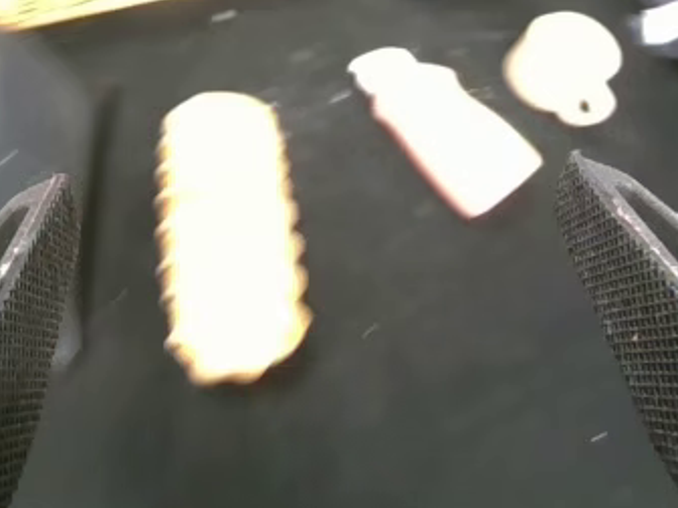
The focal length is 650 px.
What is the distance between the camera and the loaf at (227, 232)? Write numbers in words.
twelve inches
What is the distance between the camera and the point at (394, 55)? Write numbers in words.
sixteen inches
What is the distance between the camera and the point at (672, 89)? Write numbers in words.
nineteen inches
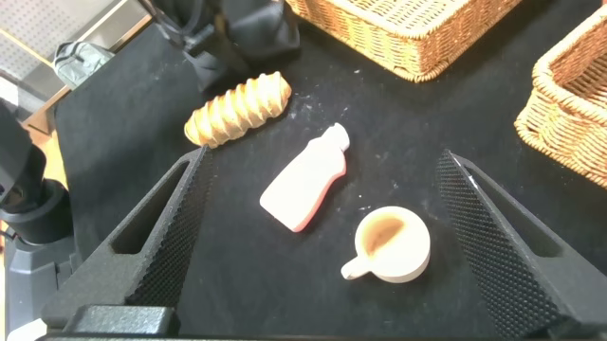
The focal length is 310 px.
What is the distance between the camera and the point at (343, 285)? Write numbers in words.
eleven inches
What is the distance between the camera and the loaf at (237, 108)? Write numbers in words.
fifteen inches
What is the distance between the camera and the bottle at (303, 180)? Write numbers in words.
twelve inches
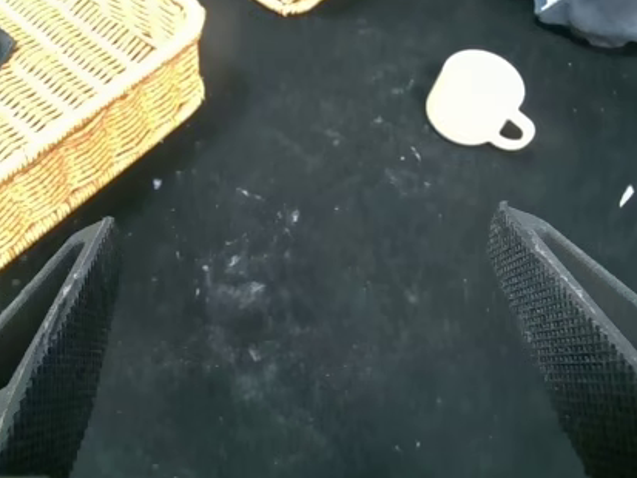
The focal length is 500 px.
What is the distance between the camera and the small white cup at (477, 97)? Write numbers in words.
thirteen inches
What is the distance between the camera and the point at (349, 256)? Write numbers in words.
twelve inches
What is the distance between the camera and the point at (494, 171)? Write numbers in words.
fourteen inches
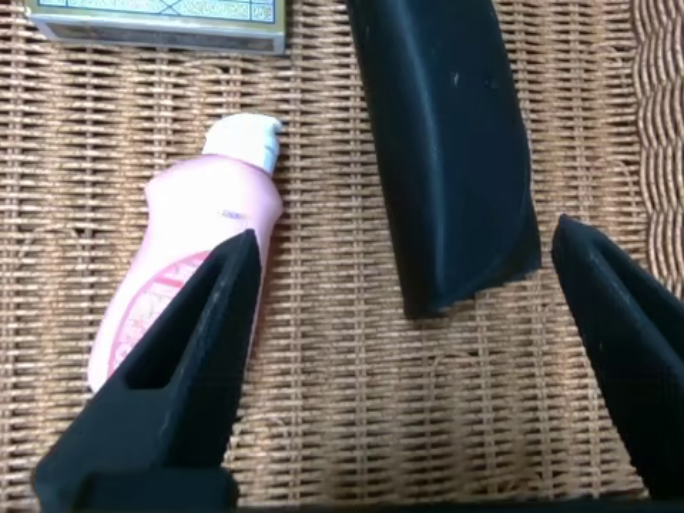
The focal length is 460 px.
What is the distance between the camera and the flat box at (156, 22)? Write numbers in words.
seven inches
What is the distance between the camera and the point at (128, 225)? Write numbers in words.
eight inches
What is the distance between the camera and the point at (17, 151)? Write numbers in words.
eight inches
